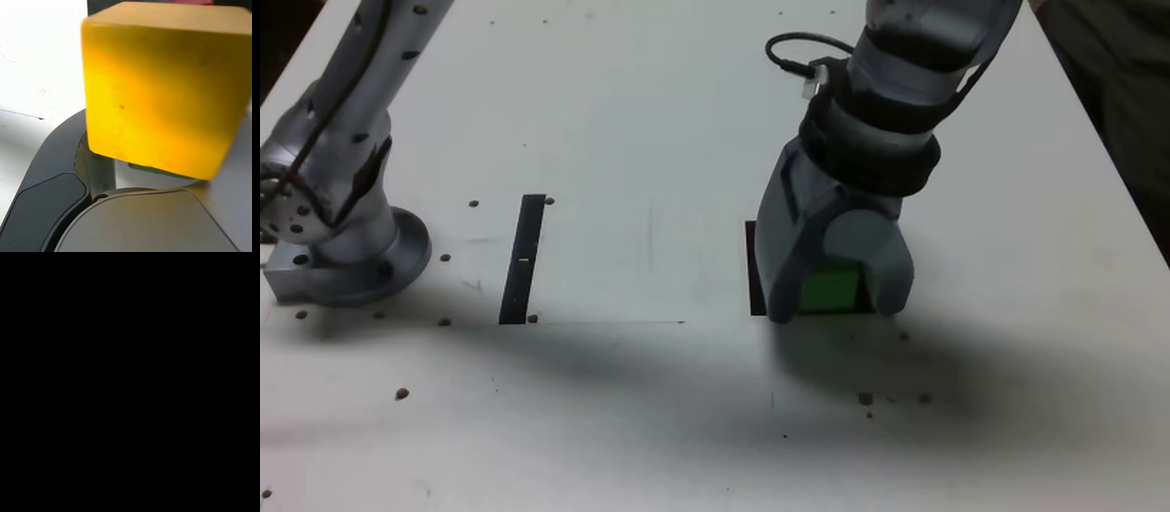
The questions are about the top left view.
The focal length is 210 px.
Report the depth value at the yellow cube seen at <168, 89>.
around 1.9 inches
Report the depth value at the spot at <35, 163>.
around 3.1 inches
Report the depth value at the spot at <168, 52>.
around 1.7 inches
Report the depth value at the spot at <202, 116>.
around 2.0 inches
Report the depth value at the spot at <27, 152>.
around 8.5 inches
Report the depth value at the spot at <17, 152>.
around 8.7 inches
